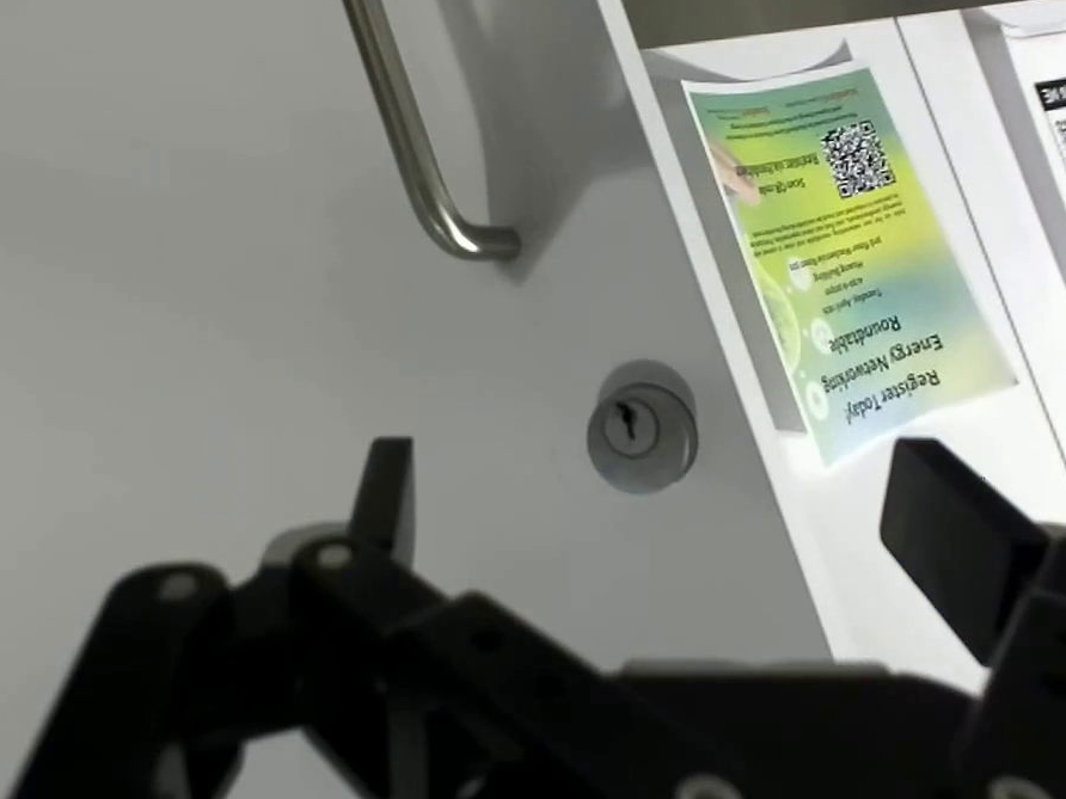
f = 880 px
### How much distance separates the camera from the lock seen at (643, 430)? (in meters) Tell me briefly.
The range from the camera to the lock seen at (643, 430) is 0.180 meters.

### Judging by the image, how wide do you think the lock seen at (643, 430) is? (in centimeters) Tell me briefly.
The lock seen at (643, 430) is roughly 2.2 centimeters across.

